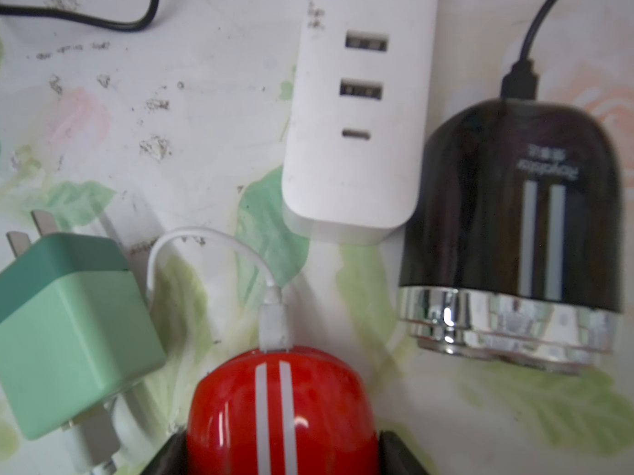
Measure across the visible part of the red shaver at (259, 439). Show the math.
Physical size ≈ 5.1 cm
Edge pixels: (186, 439), (377, 439)
Apparent size = 377 − 186 = 191 px
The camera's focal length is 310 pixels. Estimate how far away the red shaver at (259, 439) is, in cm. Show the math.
Depth = focal length × physical size / apparent size = 310 × 5.1 / 191 = 8.3 cm
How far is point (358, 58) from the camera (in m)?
0.09
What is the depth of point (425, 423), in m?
0.11
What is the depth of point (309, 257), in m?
0.11
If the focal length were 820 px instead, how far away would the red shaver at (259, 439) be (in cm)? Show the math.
Depth = focal length × physical size / apparent size = 820 × 5.1 / 191 = 21.9 cm
